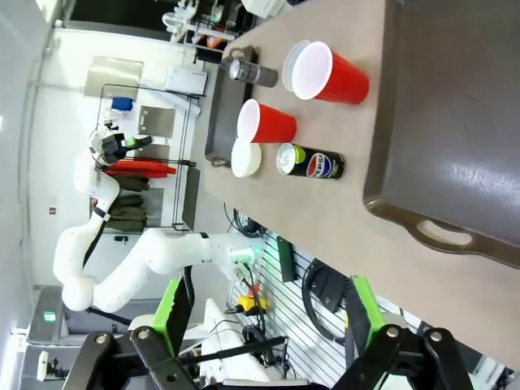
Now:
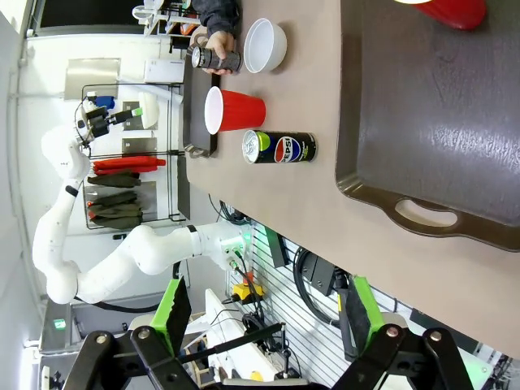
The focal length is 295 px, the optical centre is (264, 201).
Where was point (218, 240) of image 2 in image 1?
[229, 250]
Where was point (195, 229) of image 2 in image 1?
[207, 236]
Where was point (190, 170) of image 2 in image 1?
[209, 178]
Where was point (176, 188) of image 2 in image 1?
[183, 198]
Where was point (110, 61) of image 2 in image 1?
[134, 63]
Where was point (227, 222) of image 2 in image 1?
[239, 233]
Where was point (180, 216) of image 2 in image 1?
[184, 226]
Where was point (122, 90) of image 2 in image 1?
[141, 94]
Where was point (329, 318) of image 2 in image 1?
[333, 336]
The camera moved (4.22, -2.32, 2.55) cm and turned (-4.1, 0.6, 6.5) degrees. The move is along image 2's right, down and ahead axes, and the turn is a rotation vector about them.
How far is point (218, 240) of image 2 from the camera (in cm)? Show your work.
Same point in image 1: (229, 250)
Lens distortion: small
Without the rotation = (229, 250) rotated by (4.1, -0.6, -6.5) degrees = (231, 232)
Parallax in x = 231 - 218 = 13 px
Pixels from centre = 231 - 264 = -33 px
Depth = (focal length * move right - pixels from centre * move ahead) / parallax = (295 * 4.22 - (-33) * 2.55) / 13 = (1244.9 - (-84.15)) / 13 = 1329.05 / 13 = 102.2 cm
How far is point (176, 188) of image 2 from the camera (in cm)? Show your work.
Same point in image 1: (183, 198)
Lens distortion: small
Without the rotation = (183, 198) rotated by (4.1, -0.6, -6.5) degrees = (178, 186)
Parallax in x = 178 - 176 = 2 px, too small to triangulate
Depth ~ 478.6 cm
